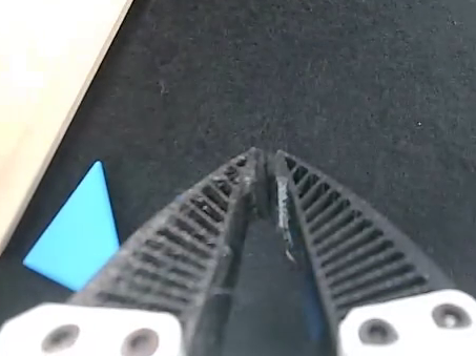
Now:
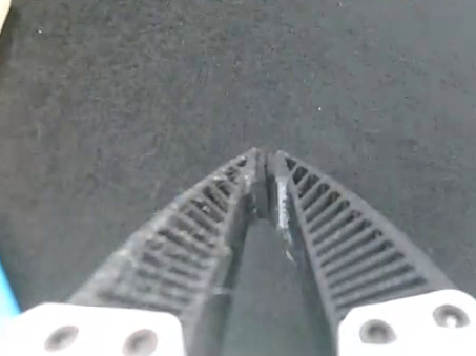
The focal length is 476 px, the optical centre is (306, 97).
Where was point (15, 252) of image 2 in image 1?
[122, 197]
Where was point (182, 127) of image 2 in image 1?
[287, 112]
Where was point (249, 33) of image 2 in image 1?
[363, 32]
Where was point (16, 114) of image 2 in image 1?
[143, 67]
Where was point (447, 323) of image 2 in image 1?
on the gripper
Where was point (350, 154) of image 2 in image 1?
[440, 175]
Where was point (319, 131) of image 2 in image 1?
[414, 146]
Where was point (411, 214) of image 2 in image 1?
out of view
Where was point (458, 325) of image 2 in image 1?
on the gripper
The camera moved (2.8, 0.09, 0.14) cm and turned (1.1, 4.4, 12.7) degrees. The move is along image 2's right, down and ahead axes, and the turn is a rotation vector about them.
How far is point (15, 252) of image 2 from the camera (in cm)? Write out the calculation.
Same point in image 1: (122, 197)
Lens distortion: small
With the camera's turn undone = (122, 197) rotated by (-1.1, -4.4, -12.7) degrees = (107, 253)
Shift in x = 107 - 15 = 92 px
Pixels from centre = 107 - 306 = -199 px
Depth = (focal length * move right - pixels from centre * move ahead) / shift = (476 * 2.8 - (-199) * 0.14) / 92 = (1332.8 - (-27.86)) / 92 = 1360.66 / 92 = 14.8 cm
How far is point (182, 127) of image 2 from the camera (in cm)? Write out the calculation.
Same point in image 1: (287, 112)
Lens distortion: small
With the camera's turn undone = (287, 112) rotated by (-1.1, -4.4, -12.7) degrees = (255, 129)
Shift in x = 255 - 182 = 73 px
Pixels from centre = 255 - 306 = -51 px
Depth = (focal length * move right - pixels from centre * move ahead) / shift = (476 * 2.8 - (-51) * 0.14) / 73 = (1332.8 - (-7.14)) / 73 = 1339.94 / 73 = 18.4 cm
